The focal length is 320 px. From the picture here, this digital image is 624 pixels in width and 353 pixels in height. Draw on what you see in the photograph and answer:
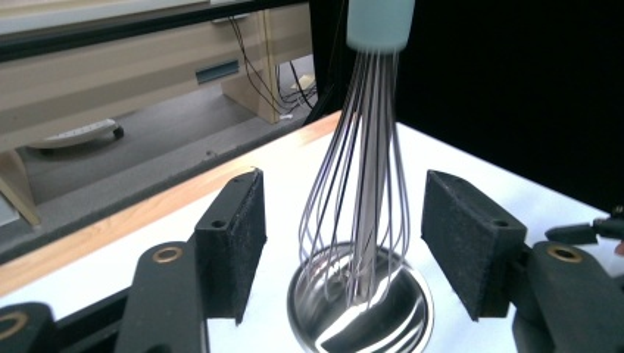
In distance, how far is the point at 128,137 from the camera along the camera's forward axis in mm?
1786

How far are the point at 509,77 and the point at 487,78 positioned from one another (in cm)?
5.8

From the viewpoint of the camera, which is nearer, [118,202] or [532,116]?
[532,116]

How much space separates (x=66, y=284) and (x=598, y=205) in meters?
1.213

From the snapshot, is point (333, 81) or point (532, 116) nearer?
point (532, 116)

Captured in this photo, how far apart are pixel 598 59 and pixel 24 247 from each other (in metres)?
1.872

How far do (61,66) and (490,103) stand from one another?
1.434m

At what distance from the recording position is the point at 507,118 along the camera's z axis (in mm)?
935

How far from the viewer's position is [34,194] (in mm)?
1423

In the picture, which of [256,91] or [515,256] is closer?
[515,256]

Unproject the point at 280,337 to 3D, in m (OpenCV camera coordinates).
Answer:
(-0.030, 0.152, 0.302)

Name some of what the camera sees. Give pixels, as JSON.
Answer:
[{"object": "whisk wires", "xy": [359, 214]}]

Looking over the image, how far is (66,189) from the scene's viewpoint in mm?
1454

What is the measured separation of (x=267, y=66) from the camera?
1.638 meters

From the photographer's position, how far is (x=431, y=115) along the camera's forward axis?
1105 mm

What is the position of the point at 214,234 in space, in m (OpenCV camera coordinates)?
(-0.021, 0.013, 0.069)

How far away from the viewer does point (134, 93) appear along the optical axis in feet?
4.280

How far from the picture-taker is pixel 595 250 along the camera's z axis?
1.191 ft
